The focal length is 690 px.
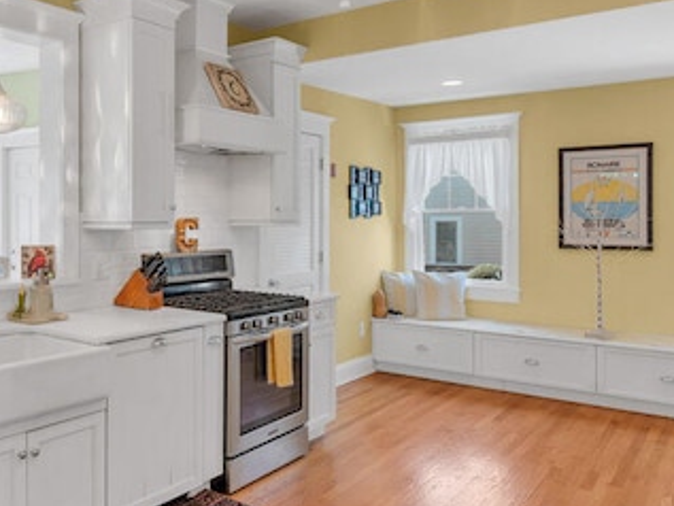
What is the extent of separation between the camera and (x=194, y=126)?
12.0 feet

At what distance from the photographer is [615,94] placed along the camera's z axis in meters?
5.79

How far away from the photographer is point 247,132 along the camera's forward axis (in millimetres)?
4016

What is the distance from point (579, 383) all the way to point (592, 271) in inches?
37.9

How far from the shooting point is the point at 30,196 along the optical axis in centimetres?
584

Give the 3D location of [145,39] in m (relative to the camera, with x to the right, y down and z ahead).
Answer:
(-0.96, -1.08, 3.32)

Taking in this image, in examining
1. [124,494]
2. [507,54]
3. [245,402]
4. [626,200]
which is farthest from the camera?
[626,200]

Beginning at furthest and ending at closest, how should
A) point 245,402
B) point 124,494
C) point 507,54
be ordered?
point 507,54 > point 245,402 > point 124,494

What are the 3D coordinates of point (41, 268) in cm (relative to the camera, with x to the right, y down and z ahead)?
(-139, 8, 305)

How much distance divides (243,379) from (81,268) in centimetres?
101

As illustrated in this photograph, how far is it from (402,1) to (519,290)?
2998 mm

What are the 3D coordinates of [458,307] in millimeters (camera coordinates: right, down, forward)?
(1000, 460, 6304)

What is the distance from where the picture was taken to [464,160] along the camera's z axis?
254 inches

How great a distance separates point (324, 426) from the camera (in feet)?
14.8

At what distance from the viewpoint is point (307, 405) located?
13.5 ft

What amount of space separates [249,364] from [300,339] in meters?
0.49

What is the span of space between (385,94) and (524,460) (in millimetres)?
3074

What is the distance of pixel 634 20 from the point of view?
3856 mm

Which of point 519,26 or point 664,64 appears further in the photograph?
point 664,64

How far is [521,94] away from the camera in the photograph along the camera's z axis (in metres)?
6.15

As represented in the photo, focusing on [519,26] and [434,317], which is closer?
[519,26]

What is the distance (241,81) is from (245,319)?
152 cm
